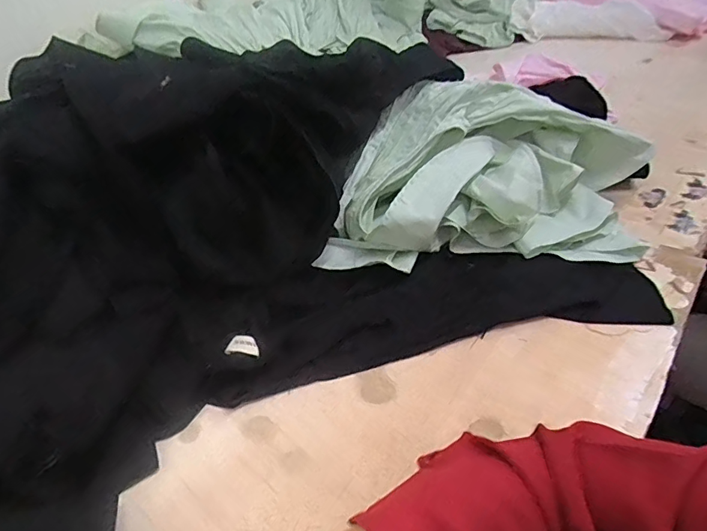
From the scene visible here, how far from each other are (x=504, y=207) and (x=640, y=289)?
0.626 feet

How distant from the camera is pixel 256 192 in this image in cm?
56.9

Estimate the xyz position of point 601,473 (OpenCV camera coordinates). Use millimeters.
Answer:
(155, 131, 296)

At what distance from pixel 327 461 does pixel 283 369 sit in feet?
0.40

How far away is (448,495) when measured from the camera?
1.001 ft

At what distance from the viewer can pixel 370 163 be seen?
24.84 inches

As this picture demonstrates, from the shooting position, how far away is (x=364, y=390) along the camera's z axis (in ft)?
1.62

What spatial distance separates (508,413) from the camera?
456 mm

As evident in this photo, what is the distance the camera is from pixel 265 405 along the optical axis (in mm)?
489

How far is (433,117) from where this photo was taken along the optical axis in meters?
0.65

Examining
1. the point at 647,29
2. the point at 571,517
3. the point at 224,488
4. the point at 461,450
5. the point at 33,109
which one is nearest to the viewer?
the point at 571,517

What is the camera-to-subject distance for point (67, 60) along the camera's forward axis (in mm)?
567

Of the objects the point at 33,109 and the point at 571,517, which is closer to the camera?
the point at 571,517

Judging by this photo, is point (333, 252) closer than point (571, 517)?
No

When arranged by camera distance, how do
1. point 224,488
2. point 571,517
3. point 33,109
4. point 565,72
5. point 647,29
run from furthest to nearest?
point 647,29, point 565,72, point 33,109, point 224,488, point 571,517

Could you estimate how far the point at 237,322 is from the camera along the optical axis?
548mm

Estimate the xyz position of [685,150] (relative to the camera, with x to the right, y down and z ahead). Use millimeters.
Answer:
(587, -204, 835)

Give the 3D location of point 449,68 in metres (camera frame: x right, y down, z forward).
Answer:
(0.143, -0.292, 0.701)

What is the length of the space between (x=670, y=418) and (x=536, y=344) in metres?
0.47

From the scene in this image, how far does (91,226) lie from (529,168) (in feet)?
1.73

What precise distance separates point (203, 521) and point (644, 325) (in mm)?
492

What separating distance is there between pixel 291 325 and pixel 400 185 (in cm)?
22.8

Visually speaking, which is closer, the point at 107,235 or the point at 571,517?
the point at 571,517
